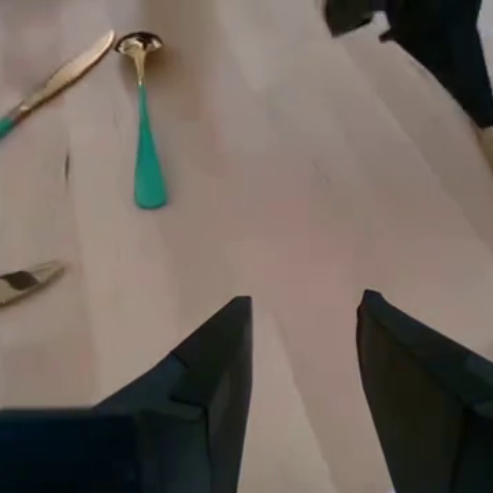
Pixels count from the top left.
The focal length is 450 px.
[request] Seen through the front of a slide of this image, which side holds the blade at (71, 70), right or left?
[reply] left
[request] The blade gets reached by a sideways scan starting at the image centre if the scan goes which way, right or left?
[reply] left
